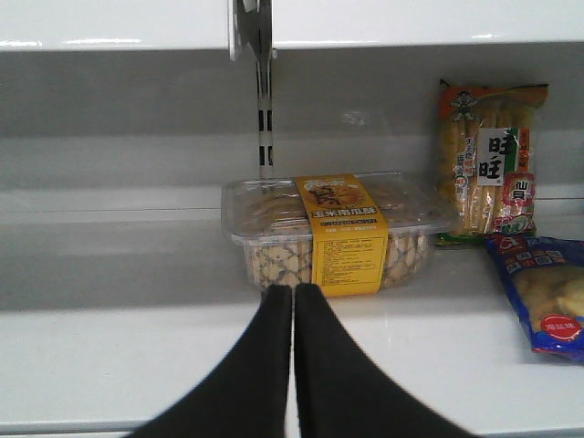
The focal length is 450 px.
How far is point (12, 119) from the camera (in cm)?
58.3
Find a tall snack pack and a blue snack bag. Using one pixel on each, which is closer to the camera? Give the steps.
Tall snack pack: at (485, 172), depth ≈ 54.7 cm
Blue snack bag: at (540, 268), depth ≈ 45.6 cm
Depths: 45.6 < 54.7
Answer: blue snack bag
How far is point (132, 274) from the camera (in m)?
0.52
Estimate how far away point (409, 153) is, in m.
0.61
